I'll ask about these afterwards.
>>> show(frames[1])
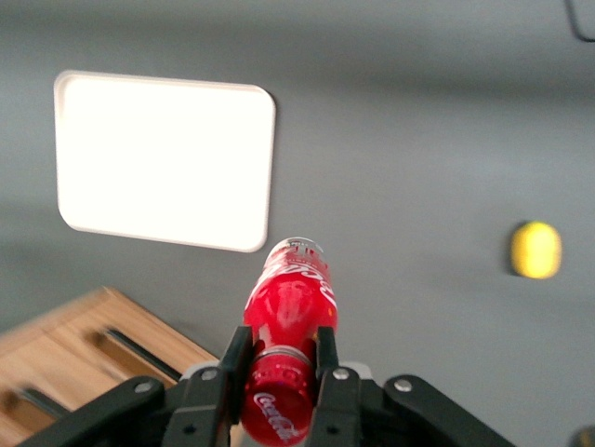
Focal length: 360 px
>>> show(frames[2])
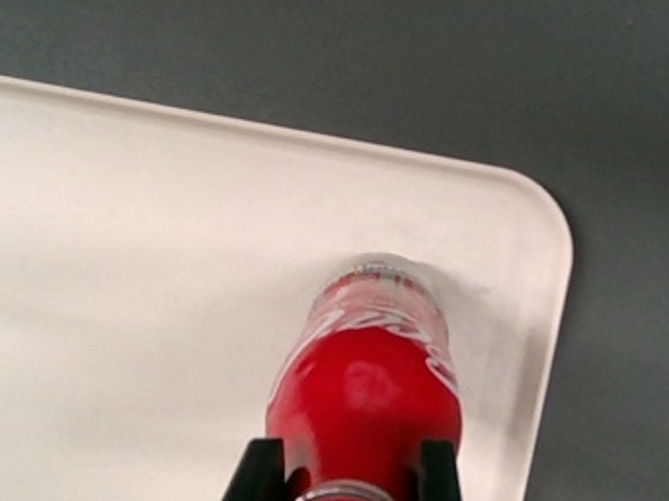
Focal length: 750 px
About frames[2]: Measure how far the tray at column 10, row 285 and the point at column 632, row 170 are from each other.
26.7 centimeters or so.
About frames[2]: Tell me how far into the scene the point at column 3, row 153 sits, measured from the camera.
Estimated at 33.3 centimeters.
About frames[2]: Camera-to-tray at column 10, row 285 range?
Close to 33.6 centimeters.
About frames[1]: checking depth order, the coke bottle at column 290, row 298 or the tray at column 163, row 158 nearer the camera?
The nearer one is the coke bottle.
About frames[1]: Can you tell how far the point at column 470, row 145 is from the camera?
Looks like 53.4 centimeters.
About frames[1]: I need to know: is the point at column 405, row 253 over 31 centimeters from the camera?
yep
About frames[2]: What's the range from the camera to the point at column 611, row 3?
Maybe 28.8 centimeters.
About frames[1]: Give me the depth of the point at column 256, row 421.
About 11.3 centimeters from the camera.
